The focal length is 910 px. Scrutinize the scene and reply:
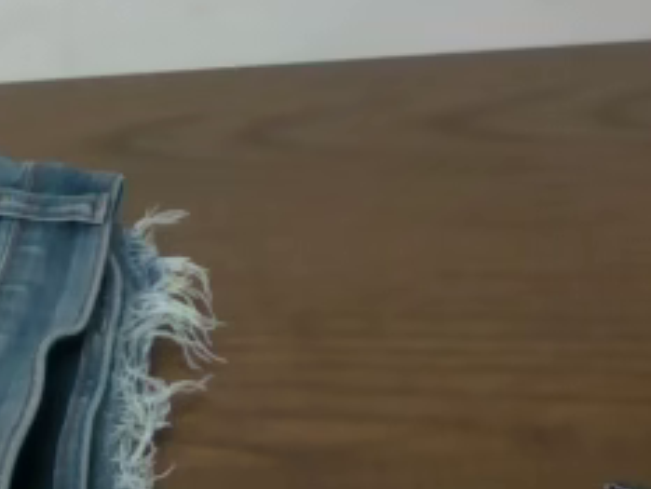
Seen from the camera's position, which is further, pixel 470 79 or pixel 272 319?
pixel 470 79

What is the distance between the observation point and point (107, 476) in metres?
0.277

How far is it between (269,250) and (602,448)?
16.6cm

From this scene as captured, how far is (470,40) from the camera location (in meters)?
0.631

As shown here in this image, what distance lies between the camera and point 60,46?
57.9cm

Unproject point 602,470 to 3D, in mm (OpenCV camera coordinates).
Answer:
(90, 76, 330)

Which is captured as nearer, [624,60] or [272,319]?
[272,319]

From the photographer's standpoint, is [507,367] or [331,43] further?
[331,43]

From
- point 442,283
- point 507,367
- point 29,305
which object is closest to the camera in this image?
point 29,305

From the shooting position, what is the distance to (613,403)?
0.358 m

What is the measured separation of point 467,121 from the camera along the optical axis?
549 mm

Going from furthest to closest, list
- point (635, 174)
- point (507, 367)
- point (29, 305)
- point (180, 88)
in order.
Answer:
point (180, 88)
point (635, 174)
point (507, 367)
point (29, 305)

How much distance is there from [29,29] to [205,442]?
355mm

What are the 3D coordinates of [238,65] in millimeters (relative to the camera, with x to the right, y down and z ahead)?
(-60, -121, 610)

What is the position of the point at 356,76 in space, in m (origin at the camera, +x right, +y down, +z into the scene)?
(0.017, -0.109, 0.597)

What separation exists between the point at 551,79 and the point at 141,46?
10.32 inches

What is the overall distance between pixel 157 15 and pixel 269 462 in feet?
1.166

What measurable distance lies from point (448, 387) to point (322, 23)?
1.046 feet

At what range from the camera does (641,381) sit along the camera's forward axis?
1.210 feet

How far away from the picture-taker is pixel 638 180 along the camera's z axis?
1.633ft

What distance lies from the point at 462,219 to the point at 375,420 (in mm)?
147

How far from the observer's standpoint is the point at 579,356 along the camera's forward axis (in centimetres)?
37.9

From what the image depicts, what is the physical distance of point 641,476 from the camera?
0.330 metres
